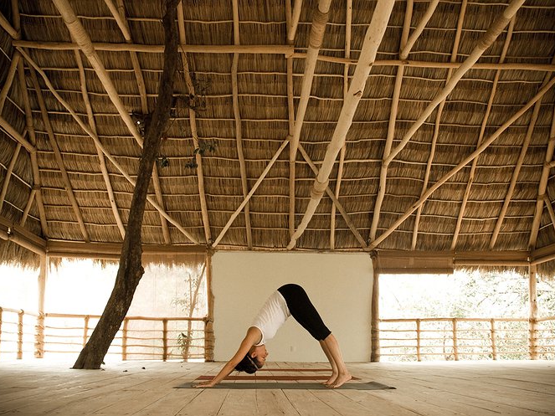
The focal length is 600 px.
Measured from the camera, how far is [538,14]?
7507 mm

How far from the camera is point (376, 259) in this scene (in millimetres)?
9542

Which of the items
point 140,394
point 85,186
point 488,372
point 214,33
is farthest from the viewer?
point 85,186

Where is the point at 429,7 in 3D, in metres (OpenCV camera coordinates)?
(1.56, -2.06, 6.19)

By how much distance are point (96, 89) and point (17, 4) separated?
140cm

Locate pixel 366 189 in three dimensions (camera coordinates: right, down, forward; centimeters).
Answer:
(135, -28, 919)

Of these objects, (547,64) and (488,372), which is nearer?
(488,372)

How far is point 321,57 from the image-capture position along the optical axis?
7439 mm

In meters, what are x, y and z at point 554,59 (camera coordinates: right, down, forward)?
(3.57, -1.91, 7.77)

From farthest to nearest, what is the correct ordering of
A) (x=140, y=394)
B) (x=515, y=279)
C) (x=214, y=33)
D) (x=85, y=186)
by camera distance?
1. (x=515, y=279)
2. (x=85, y=186)
3. (x=214, y=33)
4. (x=140, y=394)

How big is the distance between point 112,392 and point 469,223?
7.41 meters

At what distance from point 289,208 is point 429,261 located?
7.96 feet

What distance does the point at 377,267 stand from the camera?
375 inches

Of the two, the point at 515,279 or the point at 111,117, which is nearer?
the point at 111,117

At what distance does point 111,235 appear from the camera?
376 inches

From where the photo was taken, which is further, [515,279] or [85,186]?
[515,279]

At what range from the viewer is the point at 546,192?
9.08 metres

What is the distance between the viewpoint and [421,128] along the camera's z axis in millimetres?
8582

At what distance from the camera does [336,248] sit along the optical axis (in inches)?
382

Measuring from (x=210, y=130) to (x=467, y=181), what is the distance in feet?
12.9

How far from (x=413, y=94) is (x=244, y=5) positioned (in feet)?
8.47

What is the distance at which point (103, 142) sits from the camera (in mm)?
8581

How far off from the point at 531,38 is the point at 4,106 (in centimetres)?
681
